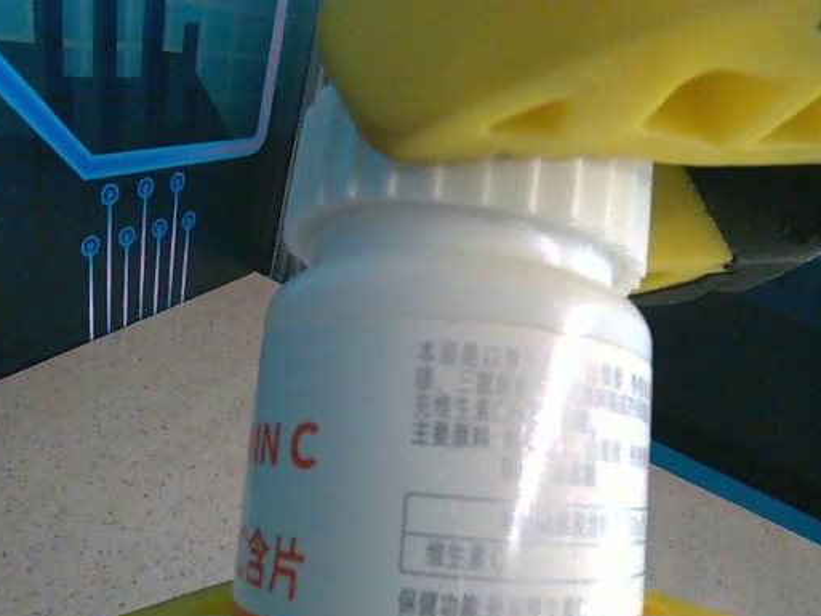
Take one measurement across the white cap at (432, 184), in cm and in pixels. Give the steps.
True size ≈ 3.9 cm
Edge pixels: (291, 172), (650, 205)
Apparent size = √((650 − 291)² + (205 − 172)²) = 361 px
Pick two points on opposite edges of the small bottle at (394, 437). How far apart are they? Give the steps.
True size ≈ 4.1 cm
Edge pixels: (254, 425), (647, 460)
Apparent size = √((647 − 254)² + (460 − 425)²) = 395 px
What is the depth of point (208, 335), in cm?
58.2
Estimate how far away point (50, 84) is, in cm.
39.5
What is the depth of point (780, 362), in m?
0.589
